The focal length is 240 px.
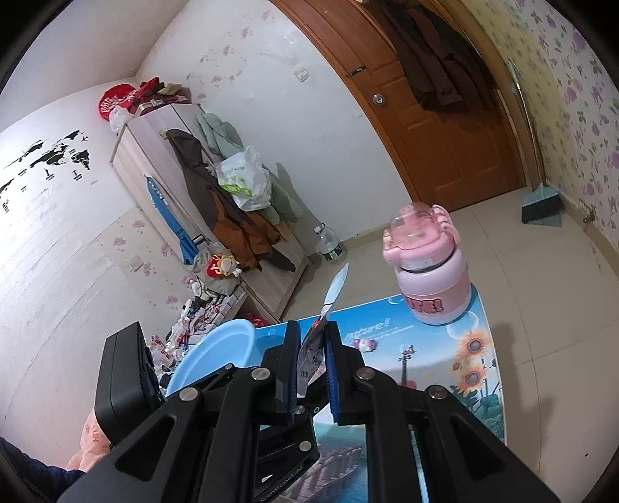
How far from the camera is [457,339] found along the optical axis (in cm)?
27.7

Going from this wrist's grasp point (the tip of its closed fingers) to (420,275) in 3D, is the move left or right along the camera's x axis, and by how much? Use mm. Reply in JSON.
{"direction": "right", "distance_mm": 145}

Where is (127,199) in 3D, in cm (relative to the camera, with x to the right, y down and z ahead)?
(-127.3, -46.2, 123.5)

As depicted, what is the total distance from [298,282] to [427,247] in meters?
1.679

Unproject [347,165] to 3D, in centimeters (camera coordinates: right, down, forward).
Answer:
(25.7, -67.8, 150.0)

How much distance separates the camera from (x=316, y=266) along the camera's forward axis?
1969 mm

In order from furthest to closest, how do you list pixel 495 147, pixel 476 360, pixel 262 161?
pixel 262 161 → pixel 495 147 → pixel 476 360

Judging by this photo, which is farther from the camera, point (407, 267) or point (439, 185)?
point (439, 185)

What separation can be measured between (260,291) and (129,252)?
3.071 ft

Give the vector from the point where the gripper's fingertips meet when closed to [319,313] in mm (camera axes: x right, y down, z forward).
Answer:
(56, 263, 1339)

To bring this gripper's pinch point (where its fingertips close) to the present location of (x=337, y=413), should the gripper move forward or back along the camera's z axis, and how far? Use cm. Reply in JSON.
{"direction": "back", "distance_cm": 6.4}

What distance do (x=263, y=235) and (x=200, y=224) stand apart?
387 millimetres

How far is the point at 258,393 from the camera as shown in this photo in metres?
0.070

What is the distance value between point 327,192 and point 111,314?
1.679m

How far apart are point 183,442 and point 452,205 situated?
1761 mm

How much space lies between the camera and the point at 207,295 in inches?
54.51

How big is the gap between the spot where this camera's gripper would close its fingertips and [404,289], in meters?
0.235

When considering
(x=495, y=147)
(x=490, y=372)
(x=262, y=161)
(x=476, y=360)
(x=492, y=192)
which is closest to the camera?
(x=490, y=372)

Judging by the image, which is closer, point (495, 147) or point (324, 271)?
point (495, 147)

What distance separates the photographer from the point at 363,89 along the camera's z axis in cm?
112.7

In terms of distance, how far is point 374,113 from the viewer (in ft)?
3.975

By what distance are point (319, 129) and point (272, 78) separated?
503mm

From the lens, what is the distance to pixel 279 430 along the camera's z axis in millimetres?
126

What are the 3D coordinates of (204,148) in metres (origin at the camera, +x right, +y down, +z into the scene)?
(-0.691, -0.762, 1.296)

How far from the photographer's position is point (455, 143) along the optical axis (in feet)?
3.725

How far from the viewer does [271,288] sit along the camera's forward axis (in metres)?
1.606

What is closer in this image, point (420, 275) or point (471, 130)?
point (420, 275)
